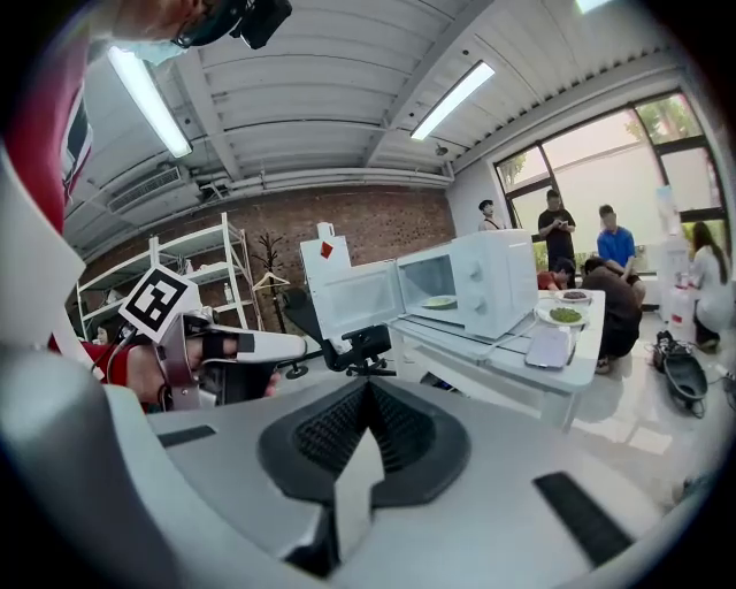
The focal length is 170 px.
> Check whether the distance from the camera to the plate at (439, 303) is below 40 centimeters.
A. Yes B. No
B
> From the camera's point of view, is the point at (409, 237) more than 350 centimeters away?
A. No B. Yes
A
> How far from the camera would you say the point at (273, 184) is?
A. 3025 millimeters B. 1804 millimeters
B
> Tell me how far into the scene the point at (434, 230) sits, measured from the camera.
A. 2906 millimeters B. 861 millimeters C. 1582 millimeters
A
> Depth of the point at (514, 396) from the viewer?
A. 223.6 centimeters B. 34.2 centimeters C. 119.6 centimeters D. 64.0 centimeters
B
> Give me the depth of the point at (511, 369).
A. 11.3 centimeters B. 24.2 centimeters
B
